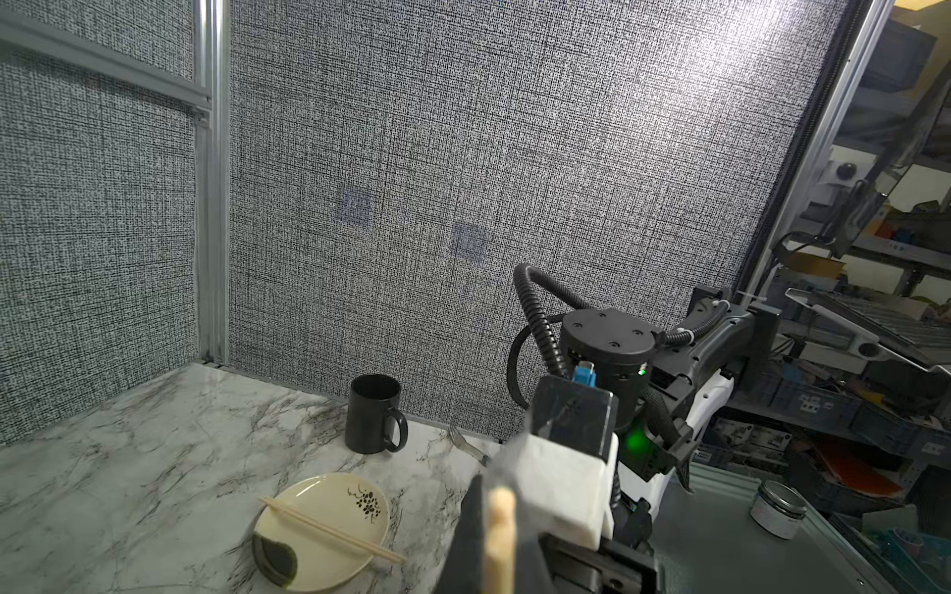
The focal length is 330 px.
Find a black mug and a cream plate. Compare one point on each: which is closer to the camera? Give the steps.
Black mug: at (374, 390), depth ≈ 56.3 cm
Cream plate: at (308, 562), depth ≈ 36.8 cm
Comparison: 36.8 < 56.3
Closer to the camera: cream plate
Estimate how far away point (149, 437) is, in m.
0.47
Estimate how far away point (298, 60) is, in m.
0.58
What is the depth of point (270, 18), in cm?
57.2
